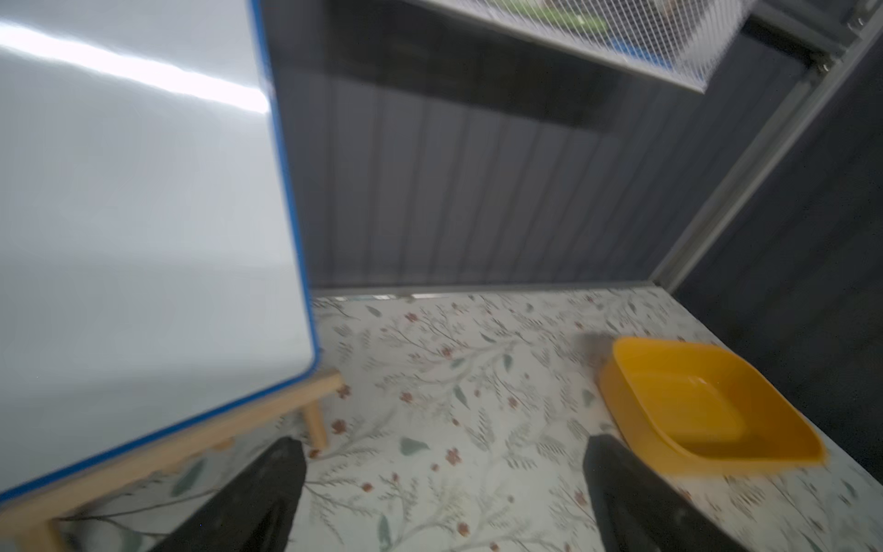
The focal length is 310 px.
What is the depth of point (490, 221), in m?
0.523
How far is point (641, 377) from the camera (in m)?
0.473
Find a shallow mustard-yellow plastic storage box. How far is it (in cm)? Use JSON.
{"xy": [703, 416], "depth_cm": 44.2}
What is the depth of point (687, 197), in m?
0.616
